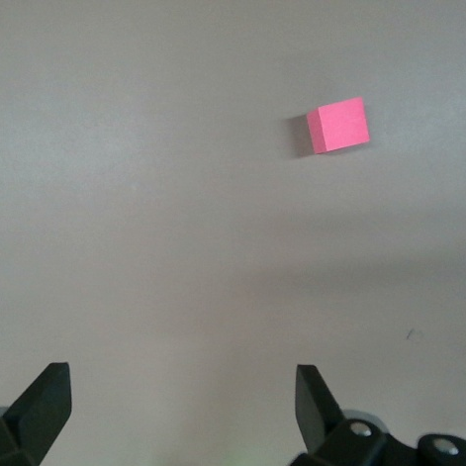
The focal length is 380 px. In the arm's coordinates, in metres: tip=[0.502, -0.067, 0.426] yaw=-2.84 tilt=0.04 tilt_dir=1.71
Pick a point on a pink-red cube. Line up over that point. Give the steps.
Pink-red cube: pixel (336, 124)
Going straight down, the gripper lands at: (202, 245)
Gap right in the picture ≈ 0.184 m
Gap up in the picture ≈ 0.169 m
Picture right, in the arm's axes = (cos(yaw), sin(yaw)) = (cos(-2.84), sin(-2.84)) = (-0.955, -0.297)
Picture up, in the arm's axes = (-sin(yaw), cos(yaw)) = (0.297, -0.955)
Move = gap right × picture right + gap up × picture up = 0.184 × (-0.955, -0.297) + 0.169 × (0.297, -0.955) = (-0.126, -0.216) m
Goal = tip + move = (0.502, -0.067) + (-0.126, -0.216) = (0.376, -0.283) m
Distance to move = √((-0.126)² + (-0.216)²) = 0.250 m
Lined up to begin with (within 0.02 m)? 0.250 ≥ 0.02, so no
